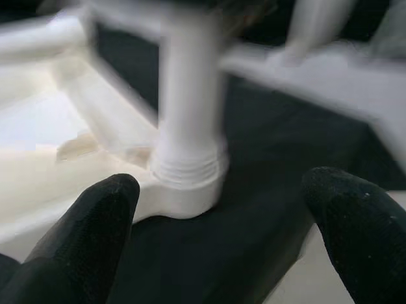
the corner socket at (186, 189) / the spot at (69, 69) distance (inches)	11.9
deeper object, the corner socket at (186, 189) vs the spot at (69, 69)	spot at (69, 69)
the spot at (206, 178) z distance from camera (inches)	7.4
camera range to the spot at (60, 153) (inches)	7.8
